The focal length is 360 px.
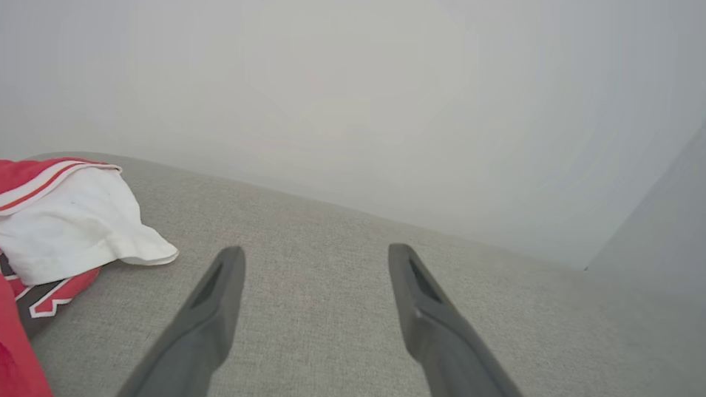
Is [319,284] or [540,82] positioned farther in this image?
[540,82]

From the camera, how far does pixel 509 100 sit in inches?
24.36

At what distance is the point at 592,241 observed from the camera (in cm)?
77.8

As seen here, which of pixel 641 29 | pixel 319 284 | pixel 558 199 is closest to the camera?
pixel 319 284

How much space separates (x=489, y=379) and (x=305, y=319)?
233mm

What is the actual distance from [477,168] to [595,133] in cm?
20.6

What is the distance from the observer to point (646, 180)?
28.24 inches

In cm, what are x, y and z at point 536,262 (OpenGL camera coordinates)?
(23.7, -8.3, -49.6)

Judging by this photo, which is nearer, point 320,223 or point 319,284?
point 319,284

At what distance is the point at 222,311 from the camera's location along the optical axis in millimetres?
84

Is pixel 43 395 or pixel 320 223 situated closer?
pixel 43 395

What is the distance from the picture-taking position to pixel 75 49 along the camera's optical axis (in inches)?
20.64

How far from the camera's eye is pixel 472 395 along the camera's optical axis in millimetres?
65

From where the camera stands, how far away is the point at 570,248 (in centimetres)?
78.3

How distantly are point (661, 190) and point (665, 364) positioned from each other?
1.586 feet

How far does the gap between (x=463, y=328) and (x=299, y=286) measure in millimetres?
250

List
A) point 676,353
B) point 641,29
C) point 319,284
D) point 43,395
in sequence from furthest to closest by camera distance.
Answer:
point 641,29
point 676,353
point 319,284
point 43,395

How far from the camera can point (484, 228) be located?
2.434 feet

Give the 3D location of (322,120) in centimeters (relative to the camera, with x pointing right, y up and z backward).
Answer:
(-5.2, 13.1, -60.9)

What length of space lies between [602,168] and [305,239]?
601 millimetres

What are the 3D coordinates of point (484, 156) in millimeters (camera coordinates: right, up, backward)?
(230, 74, -665)

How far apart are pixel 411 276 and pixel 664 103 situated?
77.4 cm

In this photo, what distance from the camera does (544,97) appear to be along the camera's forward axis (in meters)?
0.620
